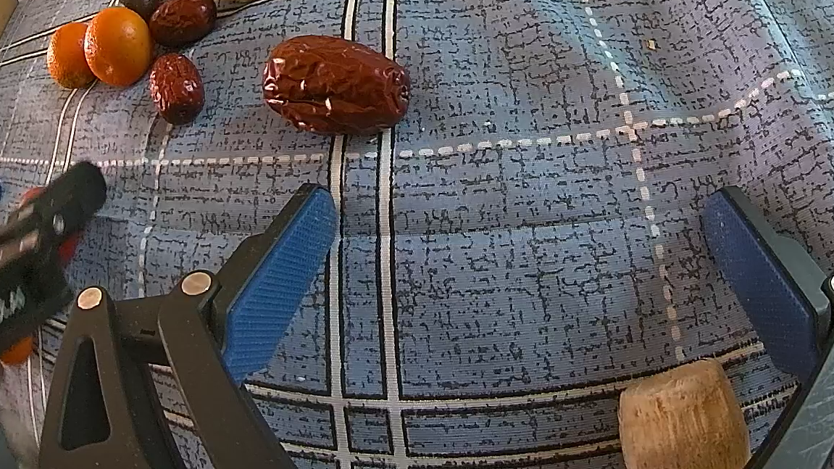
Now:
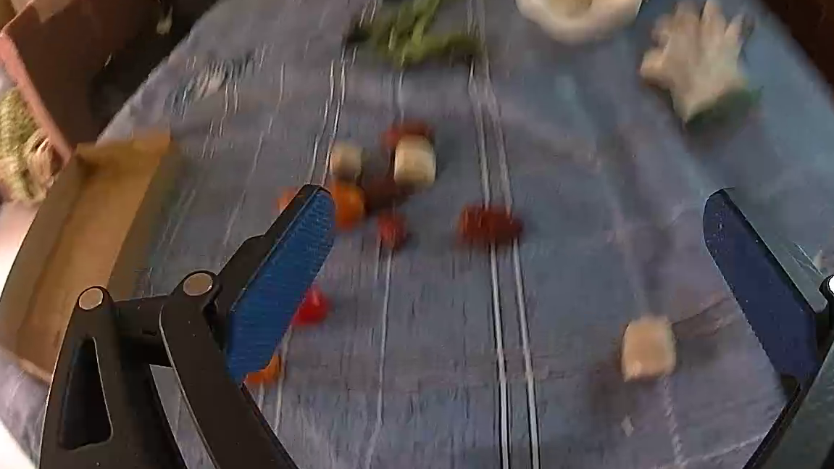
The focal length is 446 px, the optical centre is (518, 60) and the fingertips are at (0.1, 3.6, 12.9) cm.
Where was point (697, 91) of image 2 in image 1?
out of view
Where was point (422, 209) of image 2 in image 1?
[231, 47]
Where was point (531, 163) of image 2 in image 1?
out of view
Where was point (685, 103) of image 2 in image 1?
out of view
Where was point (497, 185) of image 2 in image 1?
out of view
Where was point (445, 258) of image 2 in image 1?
[249, 157]
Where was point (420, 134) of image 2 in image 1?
out of view
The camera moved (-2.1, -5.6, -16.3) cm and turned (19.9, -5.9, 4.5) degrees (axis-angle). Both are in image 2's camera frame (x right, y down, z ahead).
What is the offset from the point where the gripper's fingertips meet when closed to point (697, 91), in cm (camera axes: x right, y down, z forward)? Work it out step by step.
In image 1: out of view, so can't triangulate
Depth by eye ≈ 34.9 cm
Right of the camera ≈ 14.8 cm
Down from the camera ≈ 2.6 cm
Offset = (right, down, depth) − fingertips = (14.8, 2.6, 34.9) − (0.1, 3.6, 12.9) = (14.7, -1.0, 22.0) cm
Between the fingers? no
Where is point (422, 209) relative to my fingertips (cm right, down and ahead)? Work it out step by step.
In image 1: (231, 47)
Lens distortion: too large to triangulate
Depth by eye ≈ 31.1 cm
Right of the camera ≈ -7.1 cm
Down from the camera ≈ 10.9 cm
Offset = (right, down, depth) − fingertips = (-7.1, 10.9, 31.1) − (0.1, 3.6, 12.9) = (-7.2, 7.3, 18.2) cm
Between the fingers? no
